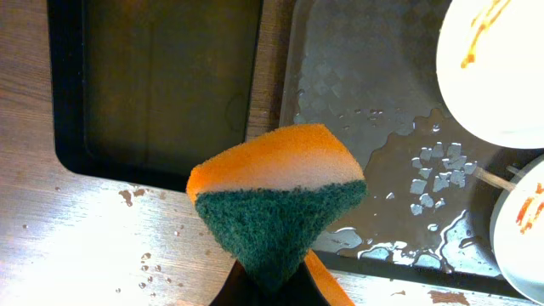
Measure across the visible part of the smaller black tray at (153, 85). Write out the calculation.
Physical size ≈ 18.8 cm
Edges: (53, 95), (251, 95)
Size in pixels = 251 - 53 = 198 px
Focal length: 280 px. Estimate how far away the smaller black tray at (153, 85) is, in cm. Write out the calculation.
Distance = focal length × physical size / size in pixels = 280 × 18.8 / 198 = 26.6 cm
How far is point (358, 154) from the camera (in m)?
0.29
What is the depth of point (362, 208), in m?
0.30
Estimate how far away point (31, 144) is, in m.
0.32
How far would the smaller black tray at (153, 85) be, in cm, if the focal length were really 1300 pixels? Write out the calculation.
Distance = focal length × physical size / size in pixels = 1300 × 18.8 / 198 = 123.4 cm
